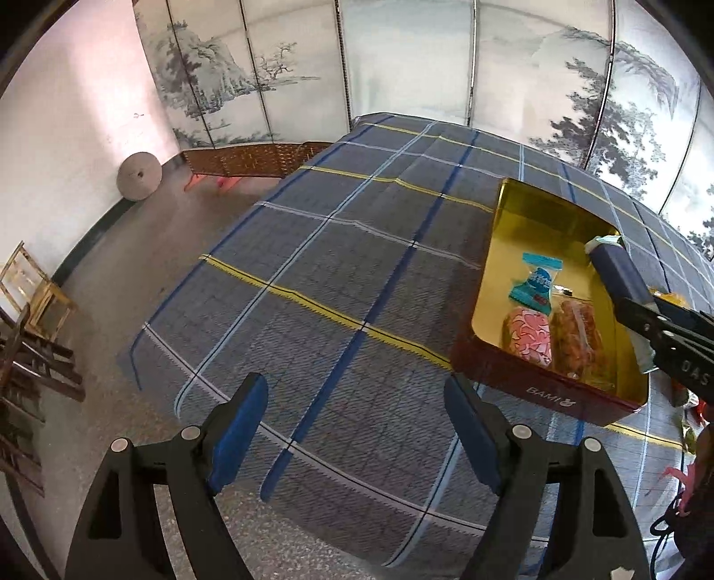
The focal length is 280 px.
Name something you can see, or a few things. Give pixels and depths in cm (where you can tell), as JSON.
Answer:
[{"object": "pink patterned packet", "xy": [529, 336], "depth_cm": 17.5}, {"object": "teal packet", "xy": [535, 285], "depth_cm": 21.0}, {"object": "painted folding screen", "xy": [401, 67]}]

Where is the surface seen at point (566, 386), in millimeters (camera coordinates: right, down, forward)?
(140, 55, 137)

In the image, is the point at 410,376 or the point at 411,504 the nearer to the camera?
the point at 411,504

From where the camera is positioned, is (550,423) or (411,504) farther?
(550,423)

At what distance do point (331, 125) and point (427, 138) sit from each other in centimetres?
82.9

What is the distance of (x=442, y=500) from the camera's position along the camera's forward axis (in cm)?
13.9

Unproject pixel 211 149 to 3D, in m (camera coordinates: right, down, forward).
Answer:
(-0.958, -1.018, 1.432)

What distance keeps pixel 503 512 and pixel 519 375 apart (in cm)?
13.8

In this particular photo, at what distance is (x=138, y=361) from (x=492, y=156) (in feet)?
1.983

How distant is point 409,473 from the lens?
153 millimetres

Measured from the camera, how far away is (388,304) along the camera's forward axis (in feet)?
0.769

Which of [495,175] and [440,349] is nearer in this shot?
[440,349]

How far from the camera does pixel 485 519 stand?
12.4 cm

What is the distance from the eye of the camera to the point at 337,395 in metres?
0.191

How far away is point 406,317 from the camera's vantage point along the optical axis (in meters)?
0.225

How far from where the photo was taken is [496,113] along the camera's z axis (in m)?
0.745

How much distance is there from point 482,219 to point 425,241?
0.090 meters

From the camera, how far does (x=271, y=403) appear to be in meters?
0.189
